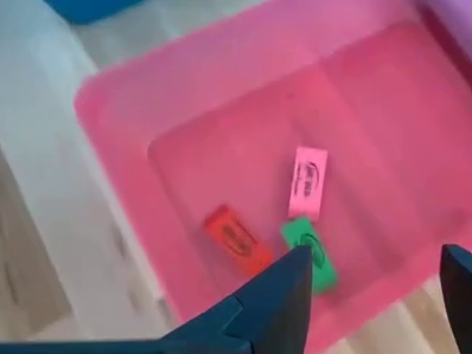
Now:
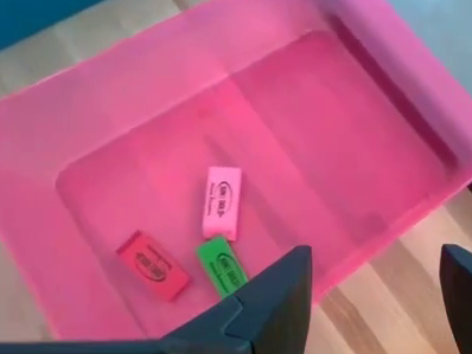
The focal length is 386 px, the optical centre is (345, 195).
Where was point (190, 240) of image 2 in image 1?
[275, 218]
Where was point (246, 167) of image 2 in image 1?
[331, 151]
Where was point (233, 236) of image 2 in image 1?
[316, 217]
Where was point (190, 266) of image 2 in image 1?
[274, 244]
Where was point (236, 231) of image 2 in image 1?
[320, 213]
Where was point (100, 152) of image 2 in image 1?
[190, 124]
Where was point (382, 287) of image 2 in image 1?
hidden
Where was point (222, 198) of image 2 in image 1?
[308, 179]
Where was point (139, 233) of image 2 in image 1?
[225, 207]
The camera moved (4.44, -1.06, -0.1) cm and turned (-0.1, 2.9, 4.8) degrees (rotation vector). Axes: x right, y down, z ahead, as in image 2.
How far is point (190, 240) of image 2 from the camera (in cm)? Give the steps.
Match in image 1: (275, 218)
Lens distortion: small
Corrected for the turn = (275, 218) rotated by (0.1, -2.9, -4.8) degrees = (257, 224)
Shift in x = 257 - 190 = 67 px
Pixels from centre = 257 - 345 = -88 px
Depth = (focal length * move right - pixels from centre * move ahead) / shift = (386 * 4.44 - (-88) * (-0.1)) / 67 = (1713.84 - 8.8) / 67 = 1705.04 / 67 = 25.4 cm
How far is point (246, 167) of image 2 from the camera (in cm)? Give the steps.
Match in image 1: (331, 151)
Lens distortion: small
Corrected for the turn = (331, 151) rotated by (0.1, -2.9, -4.8) degrees = (308, 152)
Shift in x = 308 - 246 = 62 px
Pixels from centre = 308 - 345 = -37 px
Depth = (focal length * move right - pixels from centre * move ahead) / shift = (386 * 4.44 - (-37) * (-0.1)) / 62 = (1713.84 - 3.7) / 62 = 1710.14 / 62 = 27.6 cm
